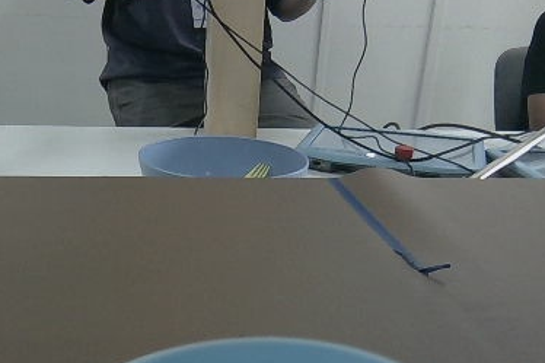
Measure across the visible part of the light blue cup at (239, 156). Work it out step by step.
Actual size ≈ 19.7 cm
Edges: (139, 156), (305, 156)
Size in pixels = 305 - 139 = 166 px
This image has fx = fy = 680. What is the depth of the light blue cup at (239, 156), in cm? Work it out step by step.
Distance from the camera = focal length · actual size / size in pixels = 680 · 19.7 / 166 = 80.7 cm
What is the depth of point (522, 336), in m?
0.405
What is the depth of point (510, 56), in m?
1.819
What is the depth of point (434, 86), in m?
2.627
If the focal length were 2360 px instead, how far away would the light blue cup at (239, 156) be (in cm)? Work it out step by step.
Distance from the camera = focal length · actual size / size in pixels = 2360 · 19.7 / 166 = 280.1 cm
